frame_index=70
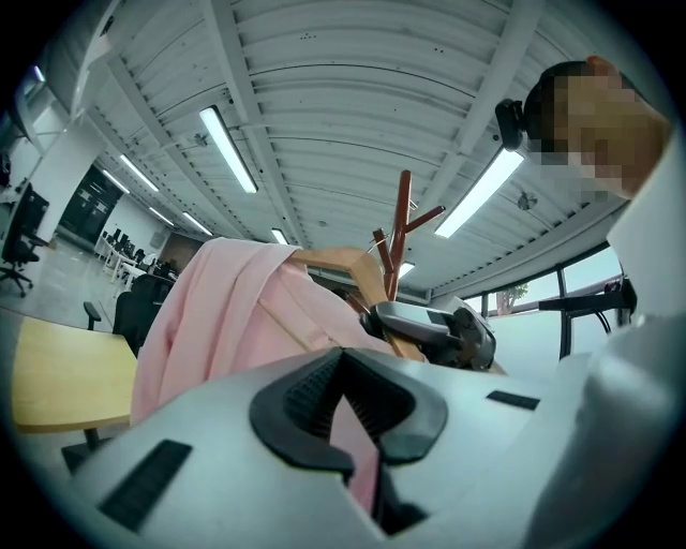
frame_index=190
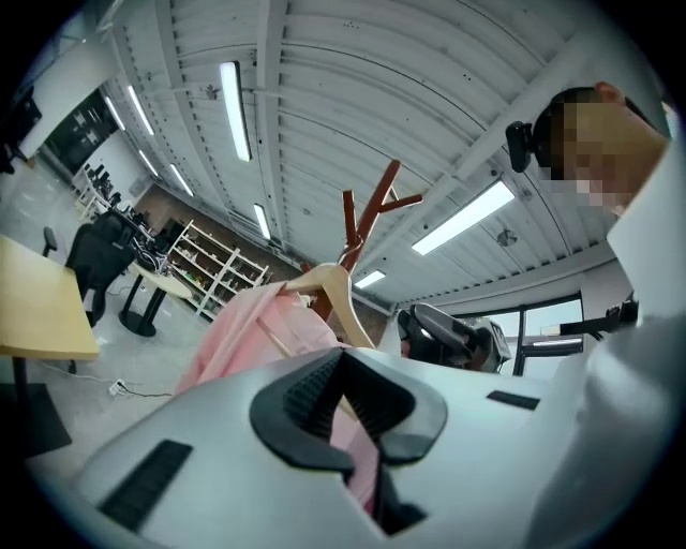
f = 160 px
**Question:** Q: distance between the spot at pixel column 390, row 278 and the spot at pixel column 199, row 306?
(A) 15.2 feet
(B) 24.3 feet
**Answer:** (A)

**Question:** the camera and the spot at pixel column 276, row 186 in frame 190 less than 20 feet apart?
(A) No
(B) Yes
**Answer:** (B)

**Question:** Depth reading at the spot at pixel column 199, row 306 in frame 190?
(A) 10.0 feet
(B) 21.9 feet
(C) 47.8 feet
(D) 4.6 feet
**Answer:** (A)

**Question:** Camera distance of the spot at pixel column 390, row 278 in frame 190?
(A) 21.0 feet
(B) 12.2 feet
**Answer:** (B)

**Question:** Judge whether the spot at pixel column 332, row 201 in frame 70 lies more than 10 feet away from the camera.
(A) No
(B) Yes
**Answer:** (A)

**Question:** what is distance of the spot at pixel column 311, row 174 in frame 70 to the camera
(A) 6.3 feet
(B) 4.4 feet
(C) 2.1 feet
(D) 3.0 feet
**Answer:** (A)

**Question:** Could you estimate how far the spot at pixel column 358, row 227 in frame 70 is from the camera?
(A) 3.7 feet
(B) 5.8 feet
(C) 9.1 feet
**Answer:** (C)

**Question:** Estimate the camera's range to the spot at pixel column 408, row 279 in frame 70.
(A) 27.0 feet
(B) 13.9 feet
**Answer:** (B)

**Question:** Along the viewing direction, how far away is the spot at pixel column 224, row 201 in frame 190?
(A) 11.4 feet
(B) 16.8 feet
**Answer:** (A)

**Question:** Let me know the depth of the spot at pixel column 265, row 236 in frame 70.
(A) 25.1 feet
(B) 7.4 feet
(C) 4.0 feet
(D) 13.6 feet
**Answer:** (D)

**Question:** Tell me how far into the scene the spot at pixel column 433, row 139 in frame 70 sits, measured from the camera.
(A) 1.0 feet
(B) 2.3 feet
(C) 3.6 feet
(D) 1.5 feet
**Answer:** (C)

